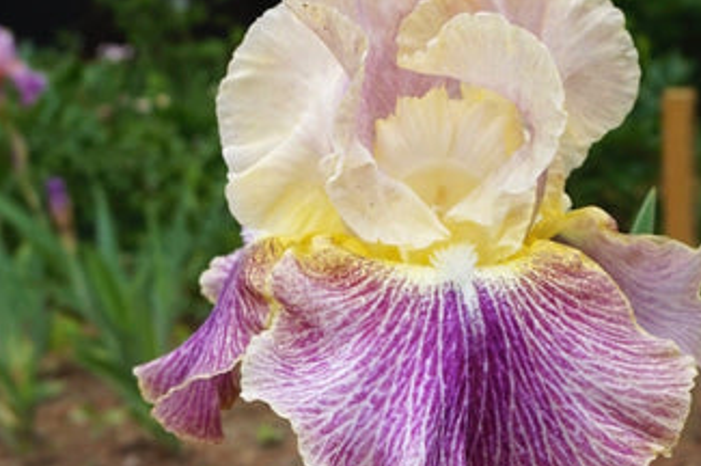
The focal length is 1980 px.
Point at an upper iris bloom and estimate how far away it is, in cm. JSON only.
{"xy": [441, 251], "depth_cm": 49.7}
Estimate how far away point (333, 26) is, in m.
0.493
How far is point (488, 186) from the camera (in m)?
0.501
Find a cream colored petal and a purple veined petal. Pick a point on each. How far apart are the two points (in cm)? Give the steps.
Cream colored petal: pixel (551, 22), depth: about 50.8 cm
Purple veined petal: pixel (469, 393), depth: about 46.4 cm
Gap across the image: about 10.1 cm
Depth gap = 50.8 - 46.4 = 4.4 cm
Distance = sqrt(gap across the image^2 + depth gap^2) = sqrt(10.1^2 + 4.4^2) = 11.0 cm
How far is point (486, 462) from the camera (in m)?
0.463
